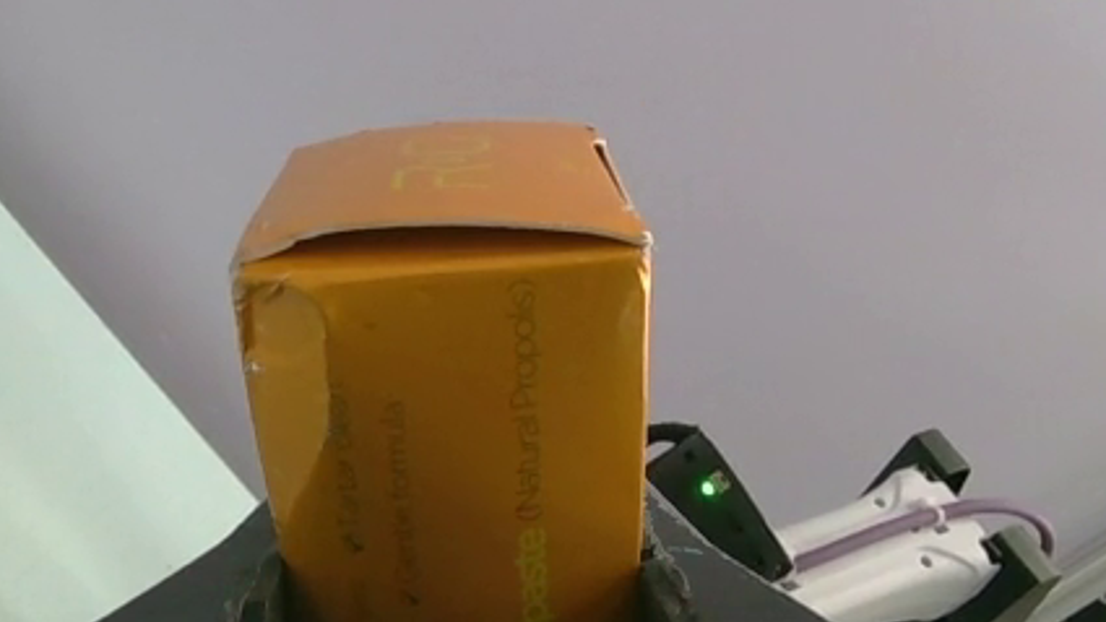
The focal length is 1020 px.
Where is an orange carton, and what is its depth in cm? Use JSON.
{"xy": [441, 279], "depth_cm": 8.9}
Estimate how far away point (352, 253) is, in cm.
9.1
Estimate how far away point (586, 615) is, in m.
0.10
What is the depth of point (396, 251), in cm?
9.1
